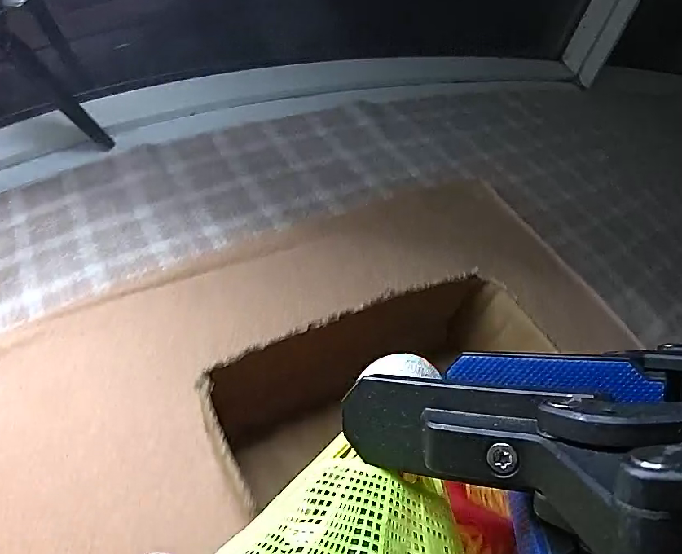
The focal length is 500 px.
**Question:** Pick the farther one: the surface at <86, 340> or the surface at <82, 156>. Tell me briefly.
**Answer:** The surface at <82, 156> is more distant.

**Question:** Work out how far the surface at <331, 3> is from the camera's viewpoint. Tell me briefly.
**Answer:** I'd say 49.6 centimeters.

**Question:** The surface at <510, 257> vs the surface at <259, 327>: how much deeper into the scene is the first? Tell me briefly.
**Answer:** Approximately 8.9 centimeters.

**Question:** Can you see whether the surface at <155, 82> or the surface at <227, 484> is farther from the camera? Tell me briefly.
**Answer:** I'd go with the surface at <155, 82>.

**Question:** Please determine how far apart the surface at <86, 340> and the surface at <82, 156> are. Tell me briefly.
**Answer:** That's roughly 20.3 centimeters.

